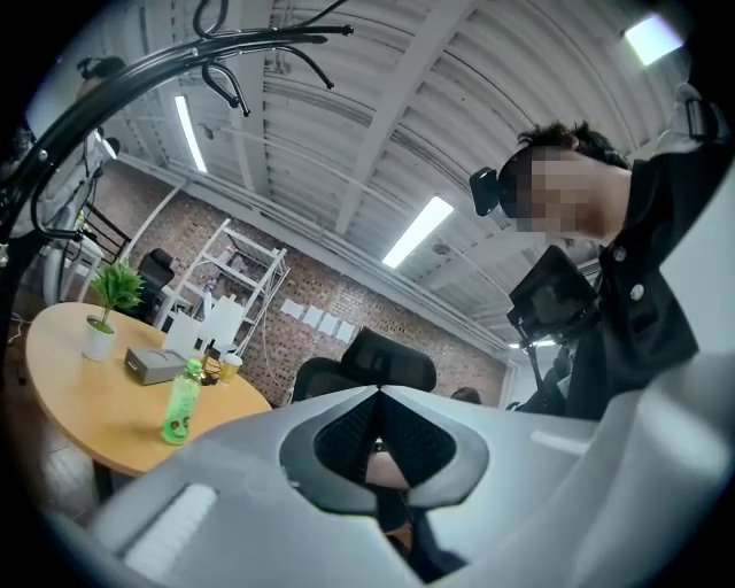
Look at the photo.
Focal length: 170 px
| point <467, 209> depth value | 1.68 m |
| the chair seen at <379, 369> distance from lens | 0.53 m |
| depth at point <322, 192> | 2.27 m |
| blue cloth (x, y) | not in view |
